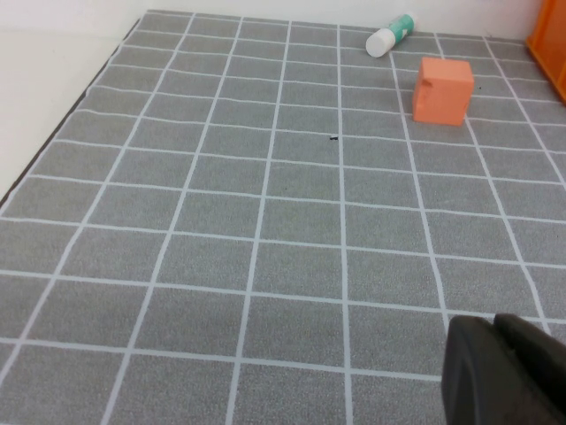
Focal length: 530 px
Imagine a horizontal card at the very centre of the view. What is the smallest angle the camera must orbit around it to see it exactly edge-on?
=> 38°.
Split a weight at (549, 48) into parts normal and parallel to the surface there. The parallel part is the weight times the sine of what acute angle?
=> 83°.
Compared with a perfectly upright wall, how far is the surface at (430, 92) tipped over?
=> 1°.
